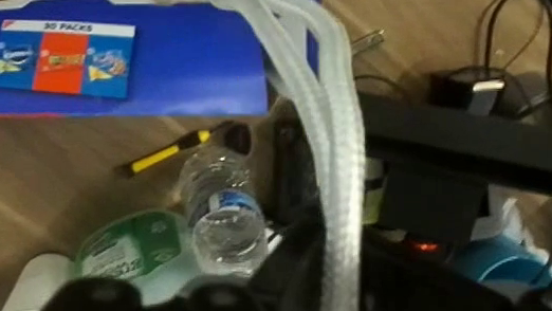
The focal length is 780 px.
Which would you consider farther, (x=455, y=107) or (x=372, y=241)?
(x=455, y=107)

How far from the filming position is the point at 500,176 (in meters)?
0.65

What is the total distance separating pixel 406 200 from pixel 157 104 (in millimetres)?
324

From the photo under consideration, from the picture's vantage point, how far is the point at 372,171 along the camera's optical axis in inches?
27.74

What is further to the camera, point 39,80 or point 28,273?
point 28,273

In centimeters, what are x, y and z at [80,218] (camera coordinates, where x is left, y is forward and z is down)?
(18.2, 70.9, 5.9)

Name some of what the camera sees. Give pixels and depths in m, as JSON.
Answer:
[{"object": "box", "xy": [184, 51], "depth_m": 0.454}]

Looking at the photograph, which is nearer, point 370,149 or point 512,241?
point 370,149

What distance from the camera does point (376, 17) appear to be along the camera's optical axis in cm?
68.4

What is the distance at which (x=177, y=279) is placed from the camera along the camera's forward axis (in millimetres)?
623

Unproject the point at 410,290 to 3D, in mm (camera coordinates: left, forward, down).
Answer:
(-23, 139, 24)

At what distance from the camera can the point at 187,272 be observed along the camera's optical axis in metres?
0.63

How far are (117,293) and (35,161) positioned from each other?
587 millimetres

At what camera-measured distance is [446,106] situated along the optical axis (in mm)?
697

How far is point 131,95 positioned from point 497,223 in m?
0.41

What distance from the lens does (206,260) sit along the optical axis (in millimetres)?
599

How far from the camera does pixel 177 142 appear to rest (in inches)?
27.34

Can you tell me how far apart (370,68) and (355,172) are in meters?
0.56
